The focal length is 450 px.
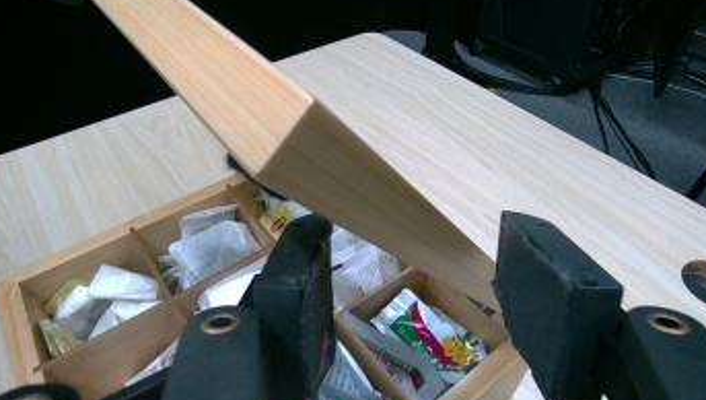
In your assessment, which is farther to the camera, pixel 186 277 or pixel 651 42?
pixel 651 42

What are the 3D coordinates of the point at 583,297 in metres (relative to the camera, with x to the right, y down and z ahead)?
(0.035, 0.015, 0.065)

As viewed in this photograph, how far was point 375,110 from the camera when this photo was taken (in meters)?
0.536

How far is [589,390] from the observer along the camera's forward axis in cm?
6.9

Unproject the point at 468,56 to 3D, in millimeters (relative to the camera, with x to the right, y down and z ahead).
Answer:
(489, -604, 1884)

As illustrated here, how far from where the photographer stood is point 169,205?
0.318 metres

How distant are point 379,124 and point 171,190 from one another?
0.231 m

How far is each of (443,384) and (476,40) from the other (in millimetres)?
1836

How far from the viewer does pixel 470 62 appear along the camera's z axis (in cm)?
185.7

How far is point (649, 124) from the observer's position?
1565 millimetres

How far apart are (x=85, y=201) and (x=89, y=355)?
0.773 ft

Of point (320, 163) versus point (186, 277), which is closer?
point (320, 163)

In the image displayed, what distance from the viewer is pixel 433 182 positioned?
0.441m

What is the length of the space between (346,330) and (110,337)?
130mm

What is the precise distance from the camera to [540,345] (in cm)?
7.4

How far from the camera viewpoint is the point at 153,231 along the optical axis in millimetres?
311

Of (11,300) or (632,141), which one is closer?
(11,300)
